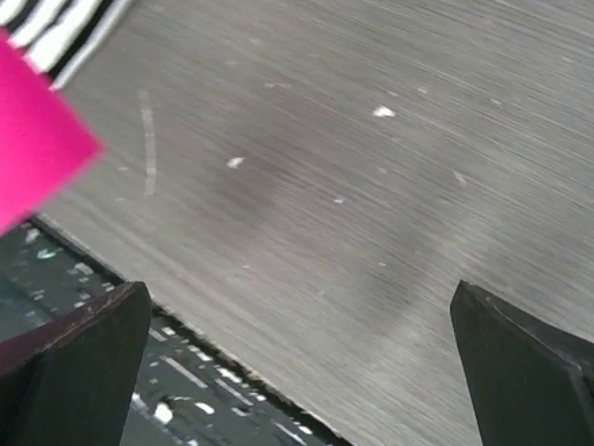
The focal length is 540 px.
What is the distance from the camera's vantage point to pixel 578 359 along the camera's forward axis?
88 millimetres

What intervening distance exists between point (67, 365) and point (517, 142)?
283 millimetres

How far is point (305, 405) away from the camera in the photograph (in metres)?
0.34

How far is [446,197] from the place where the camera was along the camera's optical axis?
1.059ft

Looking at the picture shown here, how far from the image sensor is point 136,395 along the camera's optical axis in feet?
1.25

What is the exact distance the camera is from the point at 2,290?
42.7 centimetres

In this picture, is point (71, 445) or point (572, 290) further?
point (572, 290)

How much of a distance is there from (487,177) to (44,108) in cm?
24.0

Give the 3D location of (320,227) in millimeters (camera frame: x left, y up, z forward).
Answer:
(-15, -3, 347)

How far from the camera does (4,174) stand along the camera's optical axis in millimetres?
173

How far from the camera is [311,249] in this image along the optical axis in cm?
34.8

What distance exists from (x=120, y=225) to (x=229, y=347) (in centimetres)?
12.4

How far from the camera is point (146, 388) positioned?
380 millimetres

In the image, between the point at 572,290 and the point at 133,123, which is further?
the point at 133,123

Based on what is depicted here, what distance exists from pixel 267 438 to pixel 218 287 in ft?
0.34

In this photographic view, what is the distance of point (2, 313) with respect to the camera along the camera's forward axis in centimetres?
42.4

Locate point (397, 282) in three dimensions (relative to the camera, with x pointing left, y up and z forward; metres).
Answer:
(-0.062, -0.037, 0.329)

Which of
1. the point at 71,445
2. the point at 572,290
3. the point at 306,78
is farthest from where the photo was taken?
the point at 306,78

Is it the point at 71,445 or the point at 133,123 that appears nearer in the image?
the point at 71,445

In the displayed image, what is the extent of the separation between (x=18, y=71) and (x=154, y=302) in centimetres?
22.9

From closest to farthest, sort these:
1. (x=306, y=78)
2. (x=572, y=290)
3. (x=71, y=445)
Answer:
1. (x=71, y=445)
2. (x=572, y=290)
3. (x=306, y=78)

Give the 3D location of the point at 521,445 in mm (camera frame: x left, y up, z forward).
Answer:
(-44, -43, 101)

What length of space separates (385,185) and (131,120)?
0.650 feet
